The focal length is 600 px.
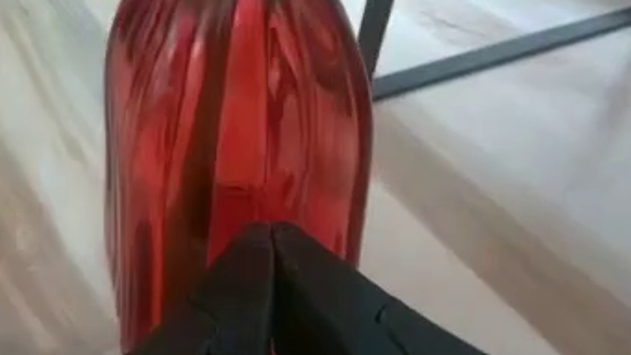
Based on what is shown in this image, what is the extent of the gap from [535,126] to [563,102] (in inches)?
0.95

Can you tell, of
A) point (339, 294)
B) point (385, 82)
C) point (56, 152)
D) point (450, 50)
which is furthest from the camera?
point (450, 50)

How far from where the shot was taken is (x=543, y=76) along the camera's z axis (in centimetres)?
26.2

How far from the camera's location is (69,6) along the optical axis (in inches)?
10.06

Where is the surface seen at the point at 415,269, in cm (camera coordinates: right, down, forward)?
(2.6, 2.4, 17.0)

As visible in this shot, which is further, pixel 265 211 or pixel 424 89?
pixel 424 89

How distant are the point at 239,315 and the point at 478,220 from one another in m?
0.130

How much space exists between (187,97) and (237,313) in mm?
46

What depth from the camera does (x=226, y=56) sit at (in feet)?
0.334

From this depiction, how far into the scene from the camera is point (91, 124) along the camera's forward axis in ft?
0.641

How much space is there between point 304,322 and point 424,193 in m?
0.121

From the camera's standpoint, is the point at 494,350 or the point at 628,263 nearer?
the point at 494,350

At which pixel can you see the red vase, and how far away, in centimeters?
(239, 84), 10.3 centimeters

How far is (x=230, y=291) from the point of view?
77 millimetres

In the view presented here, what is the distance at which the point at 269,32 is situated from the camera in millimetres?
103

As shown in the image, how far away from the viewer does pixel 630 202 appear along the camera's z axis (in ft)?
0.679

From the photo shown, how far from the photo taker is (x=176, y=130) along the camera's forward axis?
10.5 centimetres

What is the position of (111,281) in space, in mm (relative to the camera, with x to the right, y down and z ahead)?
(-52, 27, 149)
